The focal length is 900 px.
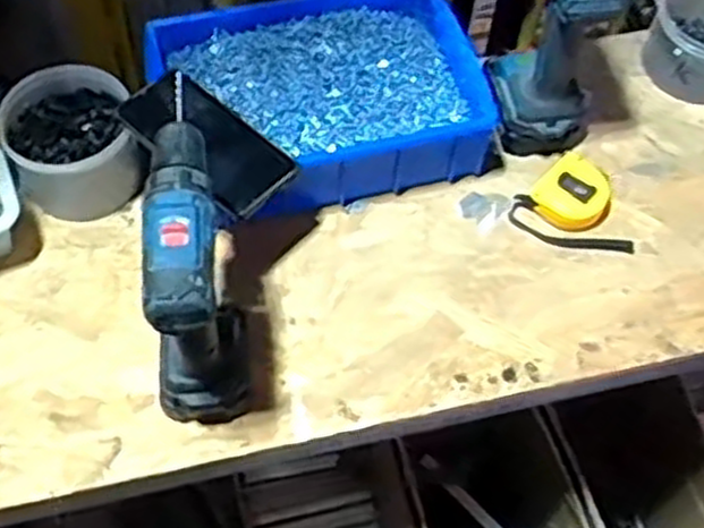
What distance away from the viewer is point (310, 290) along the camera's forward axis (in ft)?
2.636

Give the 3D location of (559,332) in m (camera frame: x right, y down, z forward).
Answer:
(0.182, 0.060, 0.789)

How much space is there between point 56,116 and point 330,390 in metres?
0.353

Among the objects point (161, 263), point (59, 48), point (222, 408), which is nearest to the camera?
point (161, 263)

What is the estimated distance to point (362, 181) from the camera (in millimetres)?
832

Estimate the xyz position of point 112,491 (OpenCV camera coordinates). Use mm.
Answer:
(-192, 182, 715)

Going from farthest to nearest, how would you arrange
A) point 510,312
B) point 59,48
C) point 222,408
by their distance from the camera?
point 59,48 > point 510,312 > point 222,408

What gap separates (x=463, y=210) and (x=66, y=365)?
1.264 ft

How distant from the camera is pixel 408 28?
893mm

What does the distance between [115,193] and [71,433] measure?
0.233 meters

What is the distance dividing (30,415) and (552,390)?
0.438m

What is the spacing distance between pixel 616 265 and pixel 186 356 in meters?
0.406

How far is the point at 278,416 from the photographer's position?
73.9cm

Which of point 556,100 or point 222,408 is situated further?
point 556,100

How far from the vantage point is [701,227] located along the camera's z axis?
2.806 feet

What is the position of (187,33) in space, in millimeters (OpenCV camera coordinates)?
(-158, -222, 857)

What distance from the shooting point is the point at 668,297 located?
816 mm

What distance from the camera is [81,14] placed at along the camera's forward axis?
98.0cm

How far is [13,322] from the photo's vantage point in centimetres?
76.9

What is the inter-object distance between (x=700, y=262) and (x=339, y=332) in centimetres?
34.5

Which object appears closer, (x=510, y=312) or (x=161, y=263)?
(x=161, y=263)

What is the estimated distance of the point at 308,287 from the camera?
0.804m

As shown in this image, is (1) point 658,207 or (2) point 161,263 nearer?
(2) point 161,263
